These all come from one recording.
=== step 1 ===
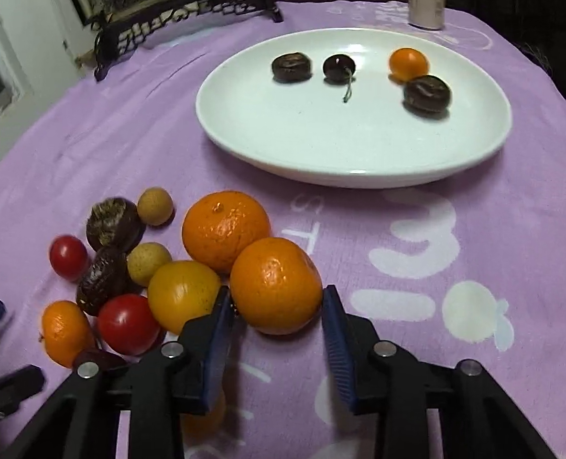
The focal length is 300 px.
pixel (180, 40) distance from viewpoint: 18.9 inches
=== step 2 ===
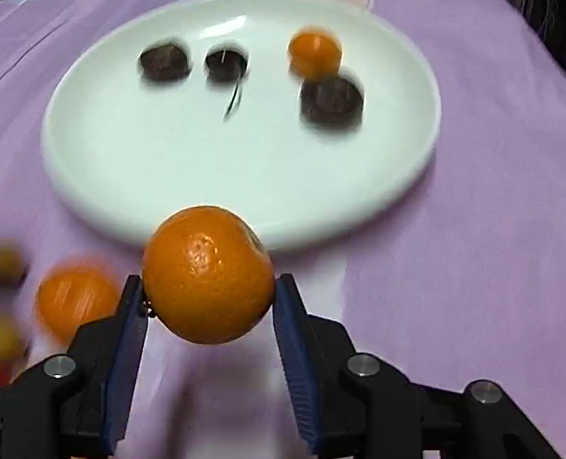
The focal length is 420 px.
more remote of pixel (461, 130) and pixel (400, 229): pixel (461, 130)
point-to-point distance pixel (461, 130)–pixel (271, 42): 6.5 inches
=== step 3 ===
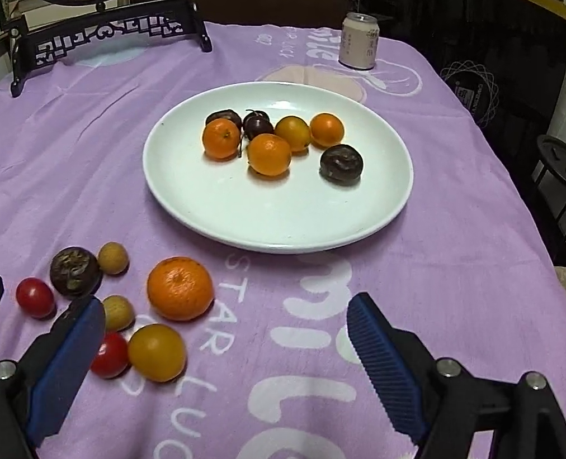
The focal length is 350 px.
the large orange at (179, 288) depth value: 8.3 inches
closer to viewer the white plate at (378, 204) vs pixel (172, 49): the white plate at (378, 204)
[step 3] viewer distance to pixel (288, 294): 9.9 inches
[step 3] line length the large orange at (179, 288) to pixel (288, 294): 3.2 inches
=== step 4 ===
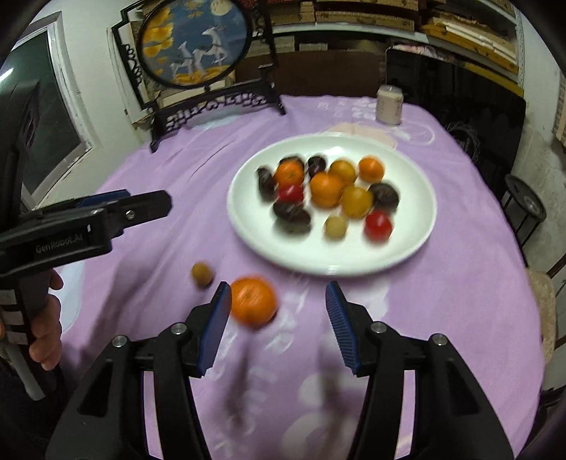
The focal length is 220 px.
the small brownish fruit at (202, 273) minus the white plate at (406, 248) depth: 1.1 inches
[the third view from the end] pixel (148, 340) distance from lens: 7.4 inches
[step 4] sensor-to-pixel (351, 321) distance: 3.2 inches
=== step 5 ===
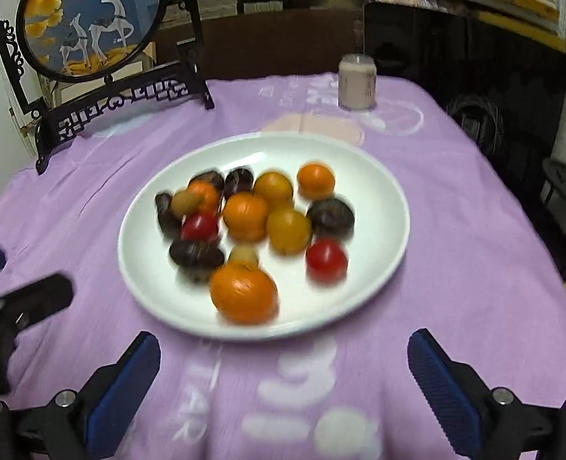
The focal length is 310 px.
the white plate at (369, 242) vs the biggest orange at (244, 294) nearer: the biggest orange
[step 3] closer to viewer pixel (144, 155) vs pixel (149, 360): pixel (149, 360)
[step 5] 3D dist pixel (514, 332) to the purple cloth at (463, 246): 3.7 inches
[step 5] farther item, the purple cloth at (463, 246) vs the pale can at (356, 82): the pale can
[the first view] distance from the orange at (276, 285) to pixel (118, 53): 25.5 inches
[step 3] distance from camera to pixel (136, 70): 19.4 inches
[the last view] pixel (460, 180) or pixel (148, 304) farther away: pixel (460, 180)
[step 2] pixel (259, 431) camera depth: 6.5 inches
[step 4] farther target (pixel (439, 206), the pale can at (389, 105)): the pale can at (389, 105)
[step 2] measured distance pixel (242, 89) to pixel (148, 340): 7.3 inches
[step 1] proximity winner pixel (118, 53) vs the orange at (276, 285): the orange at (276, 285)
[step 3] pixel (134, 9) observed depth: 19.5 inches
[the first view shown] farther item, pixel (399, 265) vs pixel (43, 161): pixel (43, 161)
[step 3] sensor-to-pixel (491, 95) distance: 44.0 inches
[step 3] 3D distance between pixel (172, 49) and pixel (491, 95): 47.4 inches
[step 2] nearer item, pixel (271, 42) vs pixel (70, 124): pixel (70, 124)
